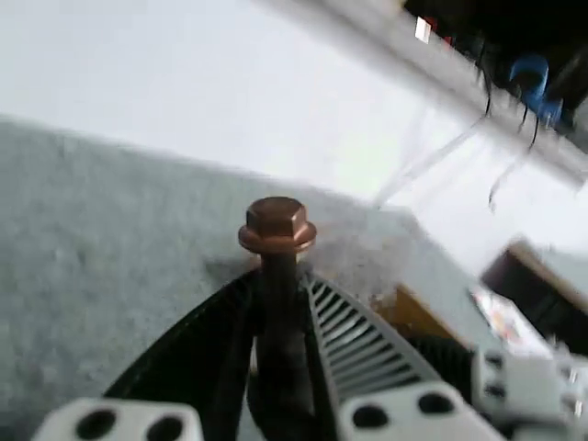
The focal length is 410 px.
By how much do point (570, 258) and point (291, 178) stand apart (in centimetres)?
103.1

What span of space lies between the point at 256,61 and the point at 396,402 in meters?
0.42

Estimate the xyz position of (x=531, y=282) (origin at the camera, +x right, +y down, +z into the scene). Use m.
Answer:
(0.601, 0.153, 1.048)

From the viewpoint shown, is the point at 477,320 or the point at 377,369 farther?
the point at 477,320

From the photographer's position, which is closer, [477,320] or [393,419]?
[393,419]

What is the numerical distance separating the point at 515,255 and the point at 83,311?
1.09m

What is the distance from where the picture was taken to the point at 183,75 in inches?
16.38

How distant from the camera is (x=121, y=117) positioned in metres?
0.41

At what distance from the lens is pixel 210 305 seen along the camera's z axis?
11.3 cm

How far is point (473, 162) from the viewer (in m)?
0.75

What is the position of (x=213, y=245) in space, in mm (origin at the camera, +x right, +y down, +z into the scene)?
(-70, 21, 361)

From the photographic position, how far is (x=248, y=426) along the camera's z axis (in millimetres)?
234

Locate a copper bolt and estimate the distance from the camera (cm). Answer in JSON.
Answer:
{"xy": [277, 226], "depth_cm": 10.8}

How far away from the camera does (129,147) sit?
0.44 meters

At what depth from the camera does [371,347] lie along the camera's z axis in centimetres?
9.5

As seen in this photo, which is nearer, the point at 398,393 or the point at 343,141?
the point at 398,393

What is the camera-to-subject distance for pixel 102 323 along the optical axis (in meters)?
0.23

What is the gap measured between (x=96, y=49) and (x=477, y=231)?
2.685 ft
